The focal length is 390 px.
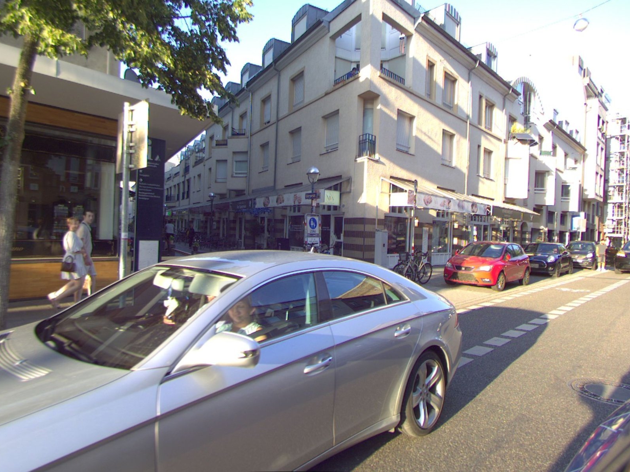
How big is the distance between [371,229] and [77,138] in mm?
10266

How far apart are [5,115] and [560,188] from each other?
38.2 metres

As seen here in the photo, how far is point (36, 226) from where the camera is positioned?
17876mm

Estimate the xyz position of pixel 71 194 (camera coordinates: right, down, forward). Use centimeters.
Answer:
(-1015, -167, 1581)

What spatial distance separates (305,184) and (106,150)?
457 inches

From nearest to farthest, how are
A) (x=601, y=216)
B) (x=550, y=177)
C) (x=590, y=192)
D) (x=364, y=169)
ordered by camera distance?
(x=364, y=169) → (x=550, y=177) → (x=590, y=192) → (x=601, y=216)

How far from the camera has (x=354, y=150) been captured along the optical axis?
15533 millimetres

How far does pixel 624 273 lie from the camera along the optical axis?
1873 cm

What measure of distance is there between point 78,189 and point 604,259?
84.1 feet

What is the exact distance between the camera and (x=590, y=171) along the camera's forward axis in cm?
4150

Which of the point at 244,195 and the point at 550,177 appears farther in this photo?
the point at 550,177

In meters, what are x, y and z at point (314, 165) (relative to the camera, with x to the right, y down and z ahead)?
(-0.07, -3.19, 18.25)

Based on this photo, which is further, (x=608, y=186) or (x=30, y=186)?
(x=608, y=186)

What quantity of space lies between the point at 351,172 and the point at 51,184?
12238 millimetres

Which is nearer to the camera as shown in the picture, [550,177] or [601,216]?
[550,177]

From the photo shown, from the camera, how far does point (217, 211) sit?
102 feet

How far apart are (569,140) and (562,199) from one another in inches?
214

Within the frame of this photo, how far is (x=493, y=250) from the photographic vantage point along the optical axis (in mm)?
12512

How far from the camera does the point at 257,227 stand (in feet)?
75.8

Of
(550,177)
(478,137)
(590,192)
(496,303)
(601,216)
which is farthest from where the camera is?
(601,216)

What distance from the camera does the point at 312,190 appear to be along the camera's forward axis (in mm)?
15730

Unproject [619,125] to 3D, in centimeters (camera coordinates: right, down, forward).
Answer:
(3795, -1332, 5035)

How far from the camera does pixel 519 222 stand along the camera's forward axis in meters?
27.2
